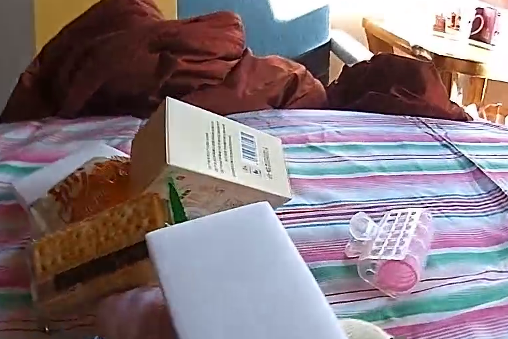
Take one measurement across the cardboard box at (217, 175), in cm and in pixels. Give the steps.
Actual size ~ 10.6 cm
Edges: (134, 145), (287, 201)
Apparent size = sqrt((287 - 134)**2 + (201 - 145)**2) = 163 px
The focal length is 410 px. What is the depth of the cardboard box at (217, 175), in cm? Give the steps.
Depth = focal length * actual size / apparent size = 410 * 10.6 / 163 = 26.7 cm
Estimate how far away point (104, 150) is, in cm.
35.8
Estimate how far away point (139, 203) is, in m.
0.22
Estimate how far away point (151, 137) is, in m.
0.24
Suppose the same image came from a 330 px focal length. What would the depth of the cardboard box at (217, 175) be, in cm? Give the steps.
Depth = focal length * actual size / apparent size = 330 * 10.6 / 163 = 21.5 cm
